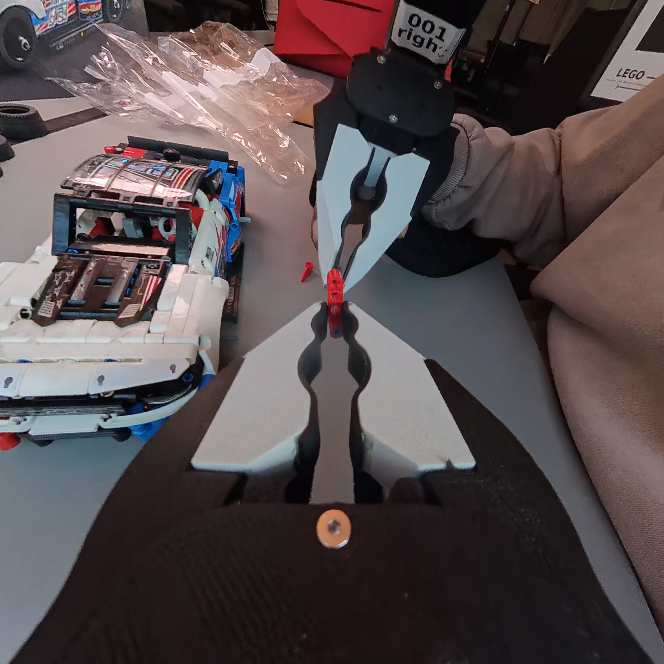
the surface at (638,31) camera range = 19.2 inches
distance the surface at (266,370) to the surface at (632,450) = 8.6 inches
the surface at (266,370) depth (from camera) = 3.6 inches
estimated depth of the surface at (122,542) = 2.1 inches
direct distance the surface at (607,509)–the surface at (638,31) = 31.1 inches
